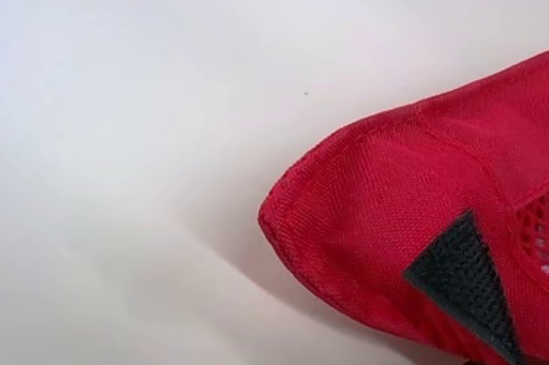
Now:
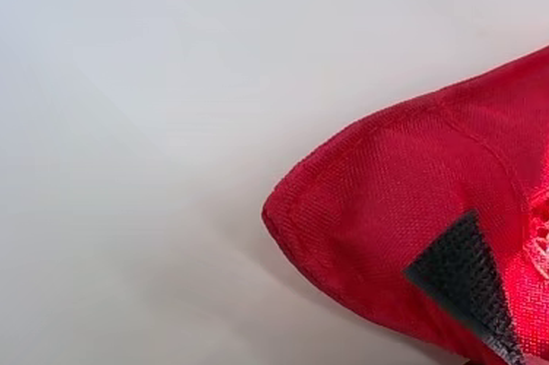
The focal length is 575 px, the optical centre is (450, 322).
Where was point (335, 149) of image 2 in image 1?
on the gripper
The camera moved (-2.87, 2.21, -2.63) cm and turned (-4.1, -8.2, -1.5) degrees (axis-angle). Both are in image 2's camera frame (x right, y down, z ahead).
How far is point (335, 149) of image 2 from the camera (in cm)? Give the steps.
In image 1: it moves with the camera, so can't triangulate
Depth by eye ≈ 9.9 cm
